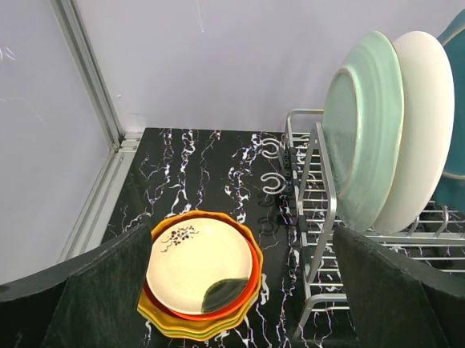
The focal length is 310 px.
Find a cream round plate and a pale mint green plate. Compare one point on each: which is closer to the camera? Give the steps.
Cream round plate: at (200, 266), depth ≈ 46.1 cm
Pale mint green plate: at (364, 107), depth ≈ 25.6 cm
Compare the depths: 25.6 < 46.1
Closer to the camera: pale mint green plate
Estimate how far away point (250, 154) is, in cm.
70.9
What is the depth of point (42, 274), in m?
0.087
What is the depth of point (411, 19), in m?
0.552
